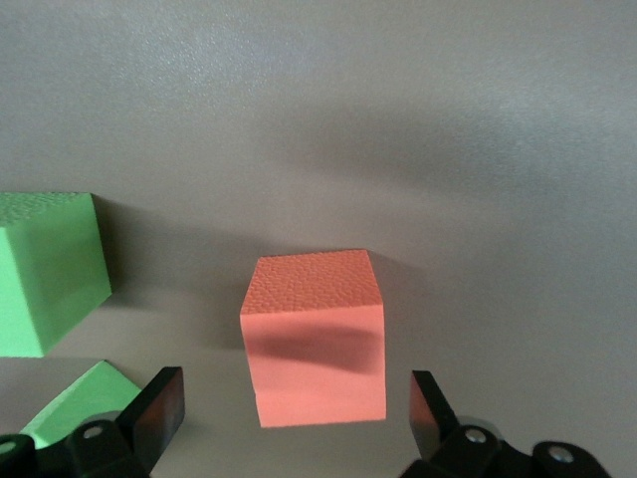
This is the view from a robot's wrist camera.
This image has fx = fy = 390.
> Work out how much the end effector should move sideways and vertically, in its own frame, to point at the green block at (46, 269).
left by 11.1 cm, then up by 5.0 cm
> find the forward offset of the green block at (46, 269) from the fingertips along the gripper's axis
around 0.8 cm
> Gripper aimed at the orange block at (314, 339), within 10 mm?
no
